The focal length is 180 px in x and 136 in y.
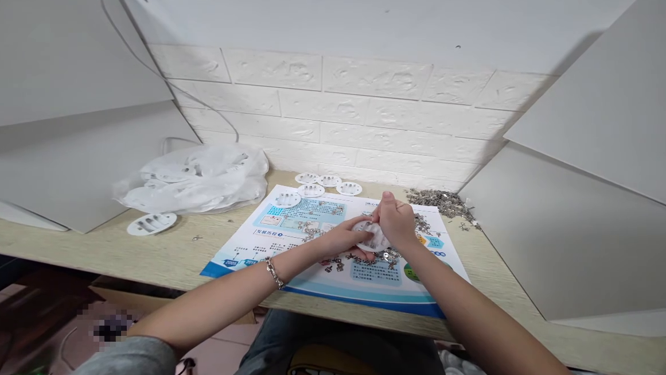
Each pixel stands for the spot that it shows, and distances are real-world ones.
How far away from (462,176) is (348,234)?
0.418 meters

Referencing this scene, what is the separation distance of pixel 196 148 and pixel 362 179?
45.8 cm

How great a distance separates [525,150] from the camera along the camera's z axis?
13.35 inches

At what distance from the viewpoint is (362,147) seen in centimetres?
47.0

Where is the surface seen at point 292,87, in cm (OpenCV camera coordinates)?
(-8.4, -27.3, 37.7)

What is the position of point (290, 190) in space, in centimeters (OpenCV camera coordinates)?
(-10.9, 1.0, 47.7)

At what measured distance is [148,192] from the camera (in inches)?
14.59

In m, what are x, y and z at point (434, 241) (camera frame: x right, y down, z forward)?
(0.209, 0.147, 0.372)

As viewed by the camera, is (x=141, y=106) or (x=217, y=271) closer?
(x=217, y=271)

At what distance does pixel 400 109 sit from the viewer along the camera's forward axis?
1.231 ft

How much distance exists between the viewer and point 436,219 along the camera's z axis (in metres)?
0.427

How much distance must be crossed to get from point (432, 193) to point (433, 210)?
0.103 meters

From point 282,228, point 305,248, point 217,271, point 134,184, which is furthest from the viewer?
point 134,184

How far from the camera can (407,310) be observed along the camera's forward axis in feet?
0.862

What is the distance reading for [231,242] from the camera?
0.347 meters

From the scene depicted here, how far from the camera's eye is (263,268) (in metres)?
0.249

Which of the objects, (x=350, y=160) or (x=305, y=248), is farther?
(x=350, y=160)

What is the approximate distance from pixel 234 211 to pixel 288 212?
12.0 cm

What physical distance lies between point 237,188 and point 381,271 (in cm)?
34.4

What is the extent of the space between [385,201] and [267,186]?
33.4cm

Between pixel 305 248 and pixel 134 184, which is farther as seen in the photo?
pixel 134 184

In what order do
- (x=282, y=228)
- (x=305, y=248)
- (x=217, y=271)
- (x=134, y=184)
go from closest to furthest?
1. (x=305, y=248)
2. (x=217, y=271)
3. (x=282, y=228)
4. (x=134, y=184)

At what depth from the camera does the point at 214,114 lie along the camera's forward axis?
473mm
